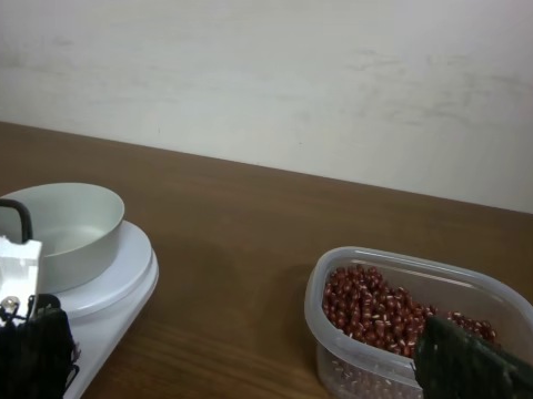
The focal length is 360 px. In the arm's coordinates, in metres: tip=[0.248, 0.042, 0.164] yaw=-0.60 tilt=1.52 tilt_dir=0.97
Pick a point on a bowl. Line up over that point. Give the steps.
Bowl: pixel (76, 210)
Where the gripper would land: below the picture
Error right in the picture ~ -0.169 m
Error up in the picture ~ 0.242 m
Picture right, in the arm's axes = (cos(yaw), sin(yaw)) = (cos(-0.60), sin(-0.60)) = (0.825, -0.565)
Picture up, in the arm's axes = (-sin(yaw), cos(yaw)) = (0.565, 0.825)
Move = error right * picture right + error up * picture up = -0.169 * (0.825, -0.565) + 0.242 * (0.565, 0.825) = (-0.003, 0.295) m
Target = tip + move = (0.248, 0.042) + (-0.003, 0.295) = (0.245, 0.337) m
Length of the move = sqrt((-0.003)**2 + 0.295**2) = 0.295 m
Lined up before the move (within 0.02 m)? 0.295 >= 0.02, so no
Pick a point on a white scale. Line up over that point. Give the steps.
White scale: pixel (102, 305)
Where the gripper would land: below the picture
Error right in the picture ~ -0.111 m
Error up in the picture ~ 0.147 m
Picture right, in the arm's axes = (cos(yaw), sin(yaw)) = (cos(-0.60), sin(-0.60)) = (0.825, -0.565)
Picture up, in the arm's axes = (-sin(yaw), cos(yaw)) = (0.565, 0.825)
Move = error right * picture right + error up * picture up = -0.111 * (0.825, -0.565) + 0.147 * (0.565, 0.825) = (-0.009, 0.184) m
Target = tip + move = (0.248, 0.042) + (-0.009, 0.184) = (0.239, 0.226) m
Length of the move = sqrt((-0.009)**2 + 0.184**2) = 0.184 m
Lined up before the move (within 0.02 m)? 0.184 >= 0.02, so no
